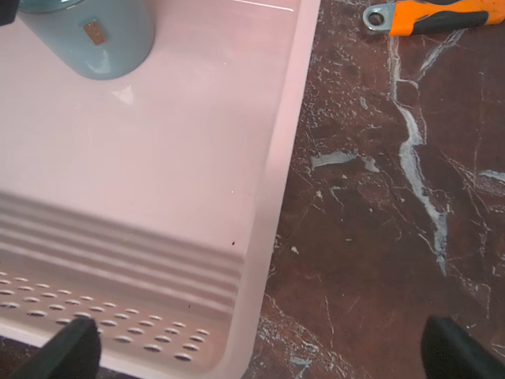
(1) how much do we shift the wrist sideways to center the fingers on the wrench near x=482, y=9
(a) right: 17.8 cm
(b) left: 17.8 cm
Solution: a
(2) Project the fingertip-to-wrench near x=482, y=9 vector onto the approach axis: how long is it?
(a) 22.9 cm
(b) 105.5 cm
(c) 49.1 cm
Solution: a
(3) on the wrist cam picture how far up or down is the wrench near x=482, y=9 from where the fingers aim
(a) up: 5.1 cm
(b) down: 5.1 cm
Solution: a
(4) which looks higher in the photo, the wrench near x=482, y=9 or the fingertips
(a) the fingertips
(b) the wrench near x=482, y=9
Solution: b
